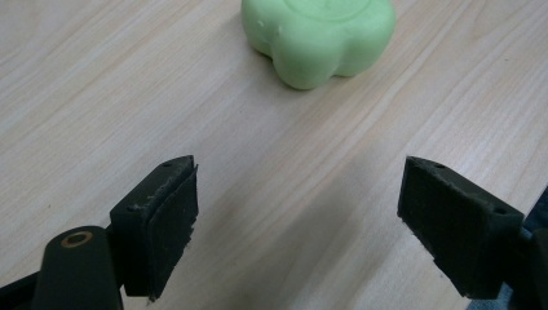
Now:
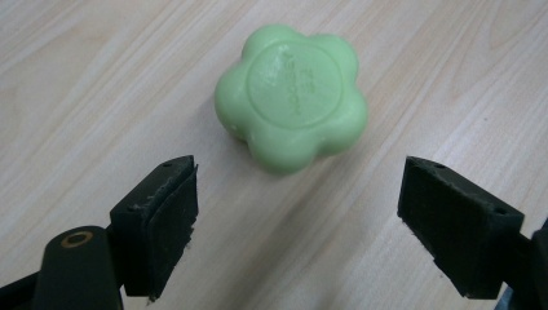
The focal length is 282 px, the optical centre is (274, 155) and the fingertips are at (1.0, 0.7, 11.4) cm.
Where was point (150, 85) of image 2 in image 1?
[174, 2]
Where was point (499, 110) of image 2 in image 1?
[520, 53]
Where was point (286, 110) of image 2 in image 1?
[316, 4]
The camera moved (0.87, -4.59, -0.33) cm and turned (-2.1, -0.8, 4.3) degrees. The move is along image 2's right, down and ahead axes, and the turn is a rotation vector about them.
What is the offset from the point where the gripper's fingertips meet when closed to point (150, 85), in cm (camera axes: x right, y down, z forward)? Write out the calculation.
In image 1: (174, 2)
Lens distortion: small
Corrected for the turn = (174, 2) rotated by (2.1, 0.8, -4.3) degrees = (165, -3)
Parallax in y = -3 - 85 = -88 px
Pixels from centre = -3 - 155 = -158 px
Depth = (focal length · move down - pixels from centre · move ahead) / parallax = (282 · (-4.59) - (-158) · (-0.33)) / (-88) = (-1294.38 - 52.14) / (-88) = -1346.52 / (-88) = 15.3 cm
Right of the camera = (x - centre x) · depth / focal length = (150 - 274) · 15.3 / 282 = -6.7 cm
Down from the camera = (y - centre y) · depth / focal length = (85 - 155) · 15.3 / 282 = -3.8 cm
From the fingertips = (right, down, depth) - fingertips = (-6.7, -3.8, 15.3) - (1.0, 0.7, 11.4) = (-7.7, -4.5, 3.9) cm
Would the fingertips close on that exact spot? no
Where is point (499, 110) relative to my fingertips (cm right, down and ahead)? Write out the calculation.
In image 1: (520, 53)
Lens distortion: small
Corrected for the turn = (520, 53) rotated by (2.1, 0.8, -4.3) degrees = (522, 21)
Parallax in y = 21 - 110 = -89 px
Pixels from centre = 21 - 155 = -134 px
Depth = (focal length · move down - pixels from centre · move ahead) / parallax = (282 · (-4.59) - (-134) · (-0.33)) / (-89) = (-1294.38 - 44.22) / (-89) = -1338.6 / (-89) = 15.0 cm
Right of the camera ≈ 12.2 cm
Down from the camera ≈ -2.4 cm
From the fingertips = (right, down, depth) - fingertips = (12.2, -2.4, 15.0) - (1.0, 0.7, 11.4) = (11.2, -3.1, 3.6) cm
Would the fingertips close on that exact spot? no
